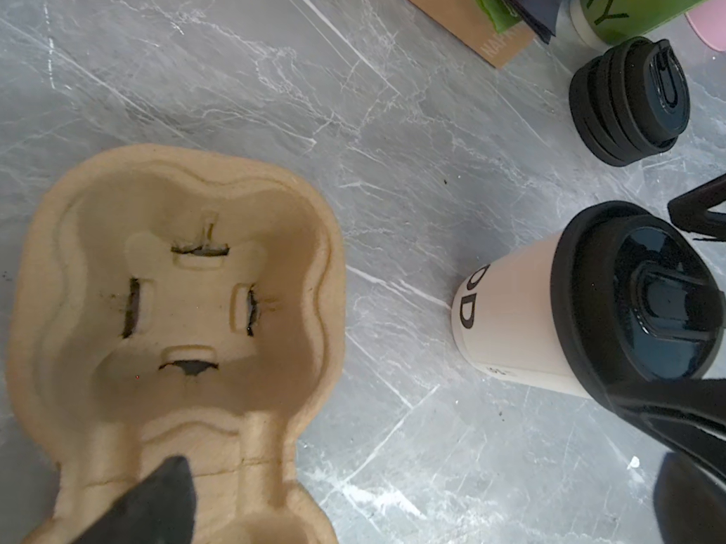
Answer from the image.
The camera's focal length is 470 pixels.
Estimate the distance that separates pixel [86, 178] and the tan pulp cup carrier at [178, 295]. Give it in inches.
2.4 in
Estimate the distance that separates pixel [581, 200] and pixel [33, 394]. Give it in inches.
13.3 in
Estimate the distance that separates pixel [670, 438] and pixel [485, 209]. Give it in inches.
7.2 in
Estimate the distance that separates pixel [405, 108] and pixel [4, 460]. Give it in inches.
9.8 in
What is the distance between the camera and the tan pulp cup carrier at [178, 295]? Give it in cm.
21.6 cm
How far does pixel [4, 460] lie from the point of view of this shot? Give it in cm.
21.0 cm
